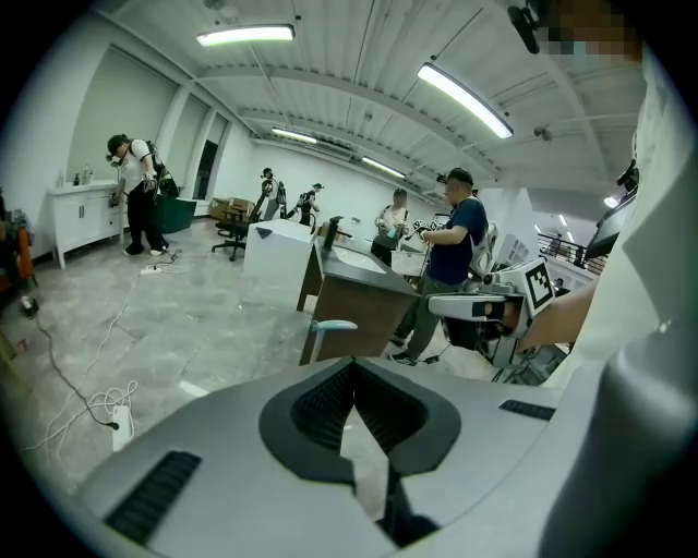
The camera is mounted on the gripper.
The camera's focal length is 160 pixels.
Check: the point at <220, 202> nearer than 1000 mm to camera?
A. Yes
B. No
B.
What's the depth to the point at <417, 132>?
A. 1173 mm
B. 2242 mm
B.
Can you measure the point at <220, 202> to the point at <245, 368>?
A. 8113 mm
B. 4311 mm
B.
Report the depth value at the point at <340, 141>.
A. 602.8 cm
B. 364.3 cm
B.
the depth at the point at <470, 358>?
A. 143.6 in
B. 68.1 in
B.
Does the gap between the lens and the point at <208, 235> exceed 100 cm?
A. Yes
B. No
A.
